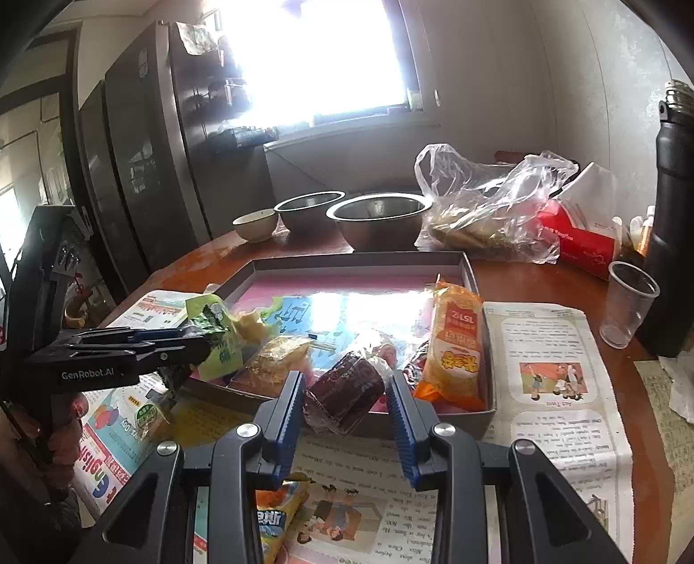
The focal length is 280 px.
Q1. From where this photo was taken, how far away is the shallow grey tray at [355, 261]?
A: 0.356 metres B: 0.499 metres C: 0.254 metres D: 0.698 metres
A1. A

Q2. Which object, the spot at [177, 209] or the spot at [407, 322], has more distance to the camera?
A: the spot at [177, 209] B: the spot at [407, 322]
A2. A

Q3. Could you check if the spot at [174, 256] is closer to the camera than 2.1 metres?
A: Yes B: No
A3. A

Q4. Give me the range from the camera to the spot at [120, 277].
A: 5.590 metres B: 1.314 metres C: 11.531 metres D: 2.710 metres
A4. B

